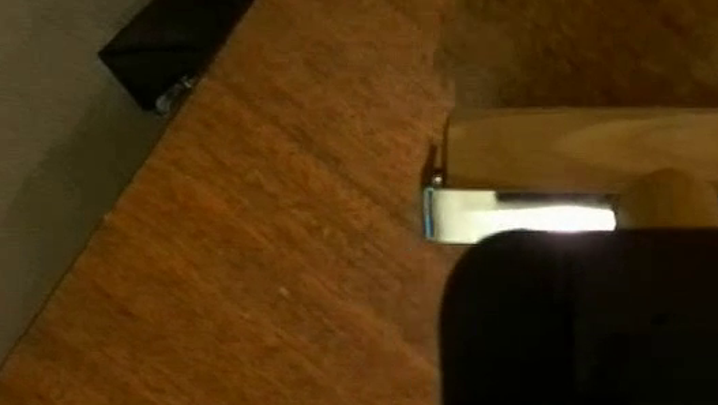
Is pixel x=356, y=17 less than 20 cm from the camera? No
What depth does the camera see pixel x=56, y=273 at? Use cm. 128.1 cm
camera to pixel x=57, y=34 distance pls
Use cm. 122.6 cm
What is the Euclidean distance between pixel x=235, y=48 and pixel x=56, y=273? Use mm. 963 mm
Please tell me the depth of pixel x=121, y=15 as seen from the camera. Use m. 1.206 m
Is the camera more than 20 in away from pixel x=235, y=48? No
